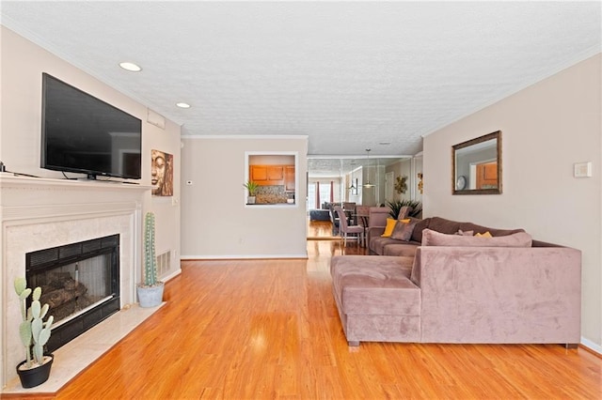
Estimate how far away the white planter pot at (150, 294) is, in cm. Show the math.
Endpoints: (136, 293), (163, 293)
Actual size ≈ 29.8 cm
Size in the image = 163 − 136 = 27 px
Focal length ≈ 280 px
Distance = focal length × actual size ÷ size in the image = 280 × 29.8 ÷ 27 = 309.0 cm
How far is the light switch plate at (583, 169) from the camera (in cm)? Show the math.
Endpoints: (572, 169), (592, 169)
Actual size ≈ 16.0 cm
Size in the image = 592 − 572 = 20 px
Distance = focal length × actual size ÷ size in the image = 280 × 16.0 ÷ 20 = 224.0 cm
